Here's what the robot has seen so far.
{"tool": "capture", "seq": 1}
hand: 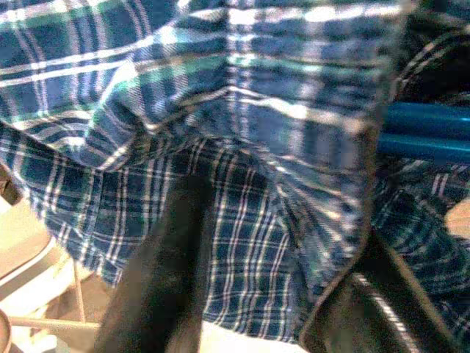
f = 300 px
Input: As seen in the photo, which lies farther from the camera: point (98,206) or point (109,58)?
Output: point (98,206)
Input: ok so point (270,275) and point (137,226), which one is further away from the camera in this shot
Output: point (270,275)
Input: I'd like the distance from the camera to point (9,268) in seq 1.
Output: 0.702 m
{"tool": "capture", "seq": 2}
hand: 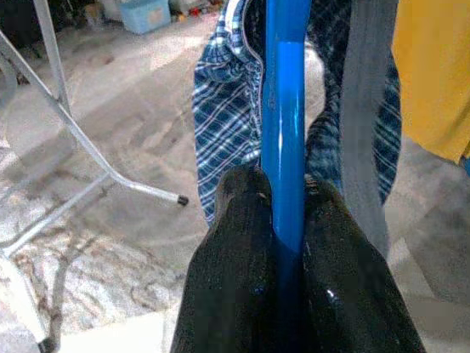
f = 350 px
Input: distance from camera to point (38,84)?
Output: 0.883 m
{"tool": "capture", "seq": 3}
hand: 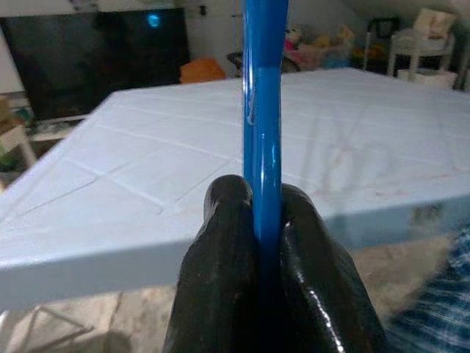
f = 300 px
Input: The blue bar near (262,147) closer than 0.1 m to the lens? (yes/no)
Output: yes
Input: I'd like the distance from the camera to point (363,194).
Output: 0.256 m
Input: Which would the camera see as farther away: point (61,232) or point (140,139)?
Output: point (140,139)
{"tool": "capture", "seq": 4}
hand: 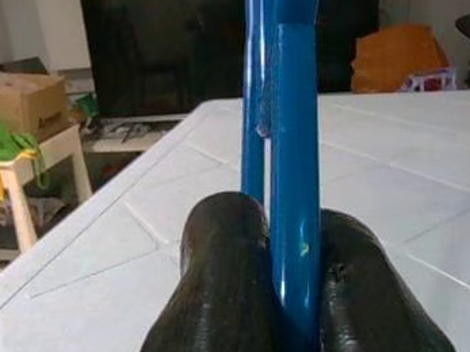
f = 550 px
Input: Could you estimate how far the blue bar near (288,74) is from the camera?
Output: 0.078 m
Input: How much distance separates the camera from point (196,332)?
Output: 0.062 m
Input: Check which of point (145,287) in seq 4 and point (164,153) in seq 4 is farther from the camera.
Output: point (164,153) in seq 4
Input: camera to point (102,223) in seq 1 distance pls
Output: 0.113 m
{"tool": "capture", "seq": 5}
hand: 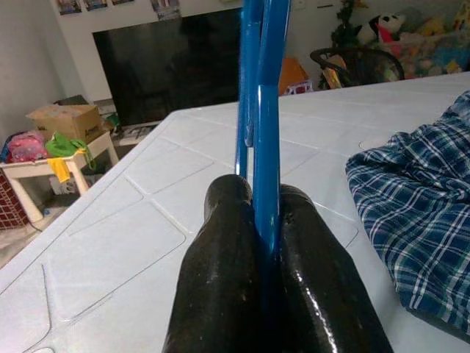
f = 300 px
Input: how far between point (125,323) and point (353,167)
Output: 0.250 m
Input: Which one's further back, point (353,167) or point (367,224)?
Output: point (353,167)
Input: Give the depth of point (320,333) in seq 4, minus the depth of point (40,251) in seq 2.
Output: -0.945 m
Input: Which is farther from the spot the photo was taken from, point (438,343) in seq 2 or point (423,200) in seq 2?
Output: point (423,200) in seq 2
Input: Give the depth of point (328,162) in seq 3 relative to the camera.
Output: 0.321 m
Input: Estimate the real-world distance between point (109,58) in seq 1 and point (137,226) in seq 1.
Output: 0.062 m
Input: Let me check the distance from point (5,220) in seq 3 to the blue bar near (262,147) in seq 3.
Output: 0.279 m
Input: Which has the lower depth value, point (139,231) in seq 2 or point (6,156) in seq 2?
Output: point (139,231) in seq 2
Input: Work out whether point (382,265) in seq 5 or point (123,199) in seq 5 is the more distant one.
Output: point (123,199) in seq 5
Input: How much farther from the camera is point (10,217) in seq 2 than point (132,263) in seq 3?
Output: 0.907 m
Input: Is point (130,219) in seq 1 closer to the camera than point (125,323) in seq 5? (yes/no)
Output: yes
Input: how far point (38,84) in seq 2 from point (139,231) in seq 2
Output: 0.462 m
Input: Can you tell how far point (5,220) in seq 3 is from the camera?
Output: 0.255 m
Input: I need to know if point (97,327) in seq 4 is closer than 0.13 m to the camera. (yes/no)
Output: no
